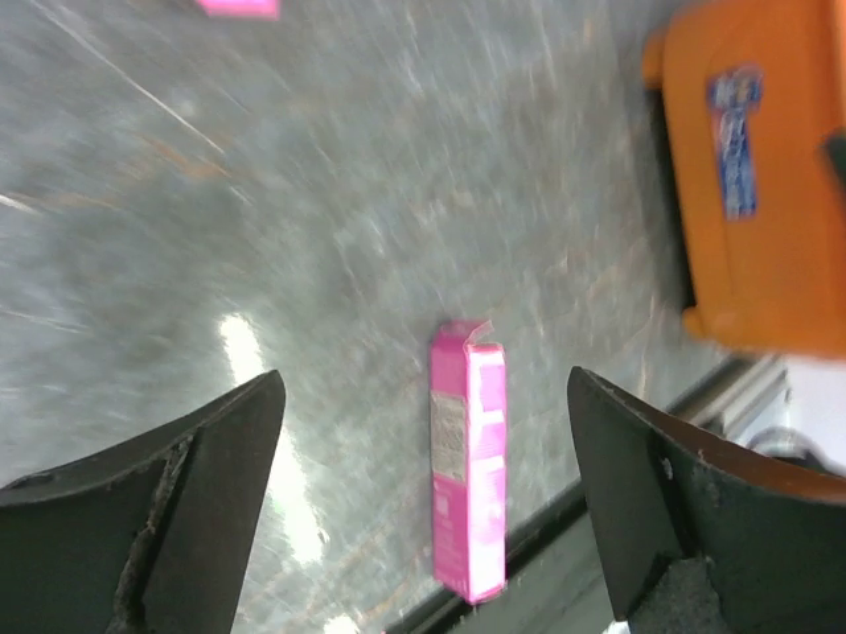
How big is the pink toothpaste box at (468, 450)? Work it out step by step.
Actual size ~ 17.7 cm
Opposite edges: (468, 321), (468, 601)
Size in the image = 601 - 321 = 280 px
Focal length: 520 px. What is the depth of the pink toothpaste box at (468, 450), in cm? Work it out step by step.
Distance = focal length * actual size / size in the image = 520 * 17.7 / 280 = 32.9 cm
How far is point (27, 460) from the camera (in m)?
0.221
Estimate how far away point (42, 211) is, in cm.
22.4
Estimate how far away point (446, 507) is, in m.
0.336
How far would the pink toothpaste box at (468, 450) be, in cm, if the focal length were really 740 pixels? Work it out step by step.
Distance = focal length * actual size / size in the image = 740 * 17.7 / 280 = 46.8 cm
